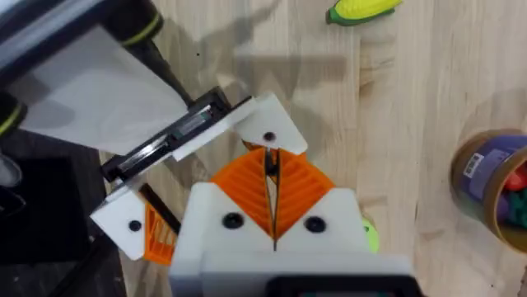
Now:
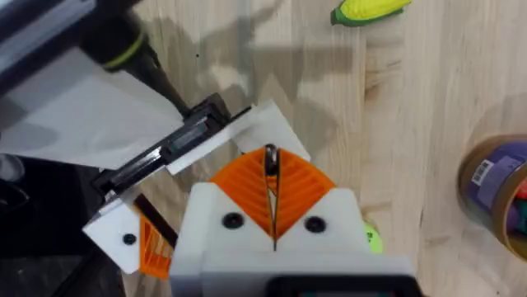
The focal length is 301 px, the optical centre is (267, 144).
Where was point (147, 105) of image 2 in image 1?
[156, 89]
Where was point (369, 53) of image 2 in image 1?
[363, 51]
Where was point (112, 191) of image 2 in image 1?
[118, 178]
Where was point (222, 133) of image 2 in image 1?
[225, 120]
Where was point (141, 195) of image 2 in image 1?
[146, 183]
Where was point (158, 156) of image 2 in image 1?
[164, 143]
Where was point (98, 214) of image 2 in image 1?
[105, 201]
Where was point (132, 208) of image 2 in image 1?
[138, 195]
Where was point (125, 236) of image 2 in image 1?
[131, 222]
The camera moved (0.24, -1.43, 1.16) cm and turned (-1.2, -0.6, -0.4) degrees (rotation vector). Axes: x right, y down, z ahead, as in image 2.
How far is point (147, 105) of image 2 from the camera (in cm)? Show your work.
Same point in image 1: (156, 89)
Lens distortion: small
Without the rotation = (156, 89) rotated by (1.2, 0.6, 0.4) degrees = (160, 82)
Parallax in y = 82 - 105 = -23 px
Pixels from centre = 82 - 144 = -62 px
Depth = (focal length × move down - pixels from centre × move ahead) / parallax = (301 × (-1.43) - (-62) × 1.16) / (-23) = (-430.43 - (-71.92)) / (-23) = -358.51 / (-23) = 15.6 cm
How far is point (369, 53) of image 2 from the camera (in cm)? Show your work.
Same point in image 1: (363, 51)
Lens distortion: small
Without the rotation = (363, 51) rotated by (1.2, 0.6, 0.4) degrees = (368, 44)
Parallax in y = 44 - 53 = -9 px, too small to triangulate
Depth by eye ≈ 37.3 cm
